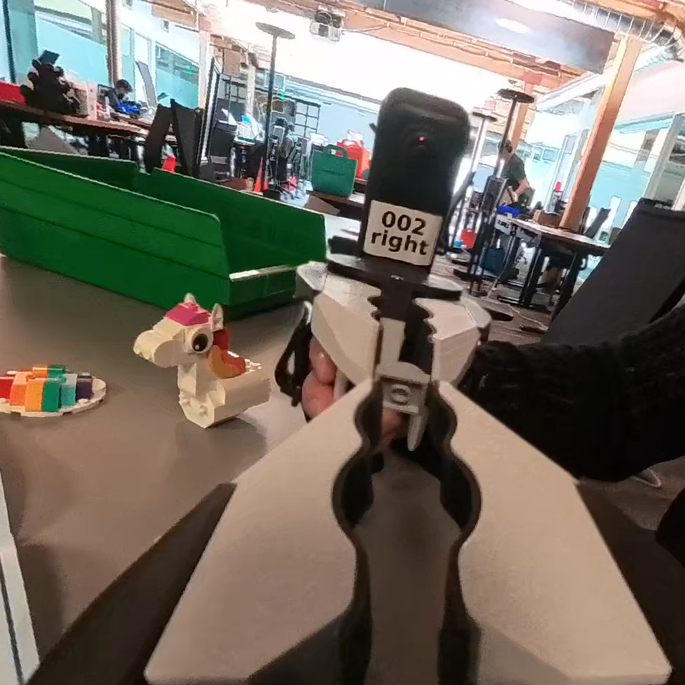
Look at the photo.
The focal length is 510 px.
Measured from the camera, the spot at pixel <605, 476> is 366 mm away.
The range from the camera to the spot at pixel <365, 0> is 5743 mm.
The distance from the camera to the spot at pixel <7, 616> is 170 mm.
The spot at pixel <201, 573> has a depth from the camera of 75 mm.
